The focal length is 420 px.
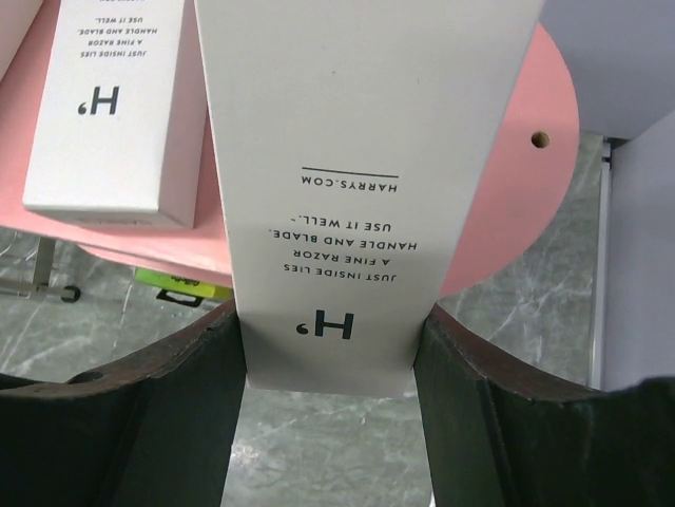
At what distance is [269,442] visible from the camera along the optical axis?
510 millimetres

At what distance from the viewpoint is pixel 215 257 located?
0.182 m

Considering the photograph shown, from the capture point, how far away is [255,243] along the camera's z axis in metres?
0.101

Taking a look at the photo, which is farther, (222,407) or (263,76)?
(222,407)

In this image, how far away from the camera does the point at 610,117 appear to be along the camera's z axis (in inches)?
20.91

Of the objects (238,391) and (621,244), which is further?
(621,244)

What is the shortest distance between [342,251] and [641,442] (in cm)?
7.2

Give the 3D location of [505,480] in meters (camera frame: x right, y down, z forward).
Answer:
(0.025, 0.035, 0.063)

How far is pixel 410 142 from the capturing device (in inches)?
3.19

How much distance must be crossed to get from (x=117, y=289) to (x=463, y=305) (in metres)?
0.460

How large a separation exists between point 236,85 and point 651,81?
1.800ft

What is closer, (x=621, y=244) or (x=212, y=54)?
(x=212, y=54)

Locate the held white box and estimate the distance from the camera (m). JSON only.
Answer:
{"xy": [322, 180], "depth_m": 0.088}

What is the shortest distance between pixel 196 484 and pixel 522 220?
0.156 m

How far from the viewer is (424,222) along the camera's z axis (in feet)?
0.309

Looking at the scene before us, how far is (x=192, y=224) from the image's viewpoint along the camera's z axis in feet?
0.605

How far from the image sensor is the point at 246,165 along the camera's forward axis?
0.086m

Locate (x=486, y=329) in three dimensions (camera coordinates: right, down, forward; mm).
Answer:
(178, 98, 522)
